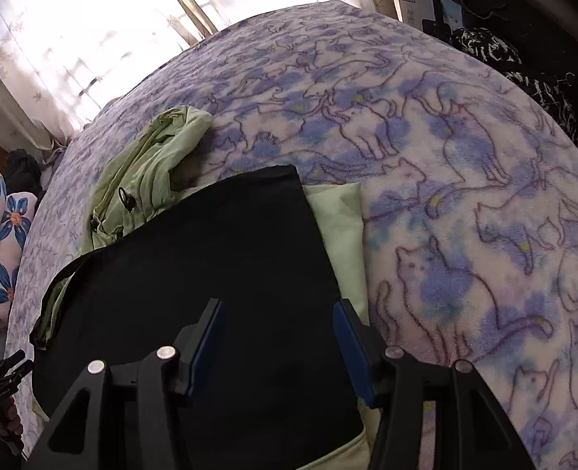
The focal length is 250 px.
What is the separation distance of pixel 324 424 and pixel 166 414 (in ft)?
0.385

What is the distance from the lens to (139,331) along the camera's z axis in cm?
19.8

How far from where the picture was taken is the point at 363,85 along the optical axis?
282 mm

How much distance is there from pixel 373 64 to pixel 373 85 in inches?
2.21

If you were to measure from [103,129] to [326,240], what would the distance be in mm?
968

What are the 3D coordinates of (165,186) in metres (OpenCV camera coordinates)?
(-0.141, -0.057, 0.259)

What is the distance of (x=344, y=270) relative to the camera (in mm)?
163

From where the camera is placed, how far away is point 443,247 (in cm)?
16.5

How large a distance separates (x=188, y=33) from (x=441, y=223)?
1234 millimetres

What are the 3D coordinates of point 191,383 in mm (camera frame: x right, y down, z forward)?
(-30, 46, 63)

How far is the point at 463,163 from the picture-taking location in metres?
0.188

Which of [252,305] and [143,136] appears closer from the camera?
[252,305]

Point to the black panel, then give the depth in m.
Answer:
[216, 264], 0.203 m

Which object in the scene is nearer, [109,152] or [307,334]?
[307,334]

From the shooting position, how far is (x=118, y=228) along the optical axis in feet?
1.021

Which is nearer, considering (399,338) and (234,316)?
(399,338)

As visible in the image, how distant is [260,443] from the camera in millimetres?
125

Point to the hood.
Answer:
(148, 154)

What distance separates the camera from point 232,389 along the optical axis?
0.147 metres
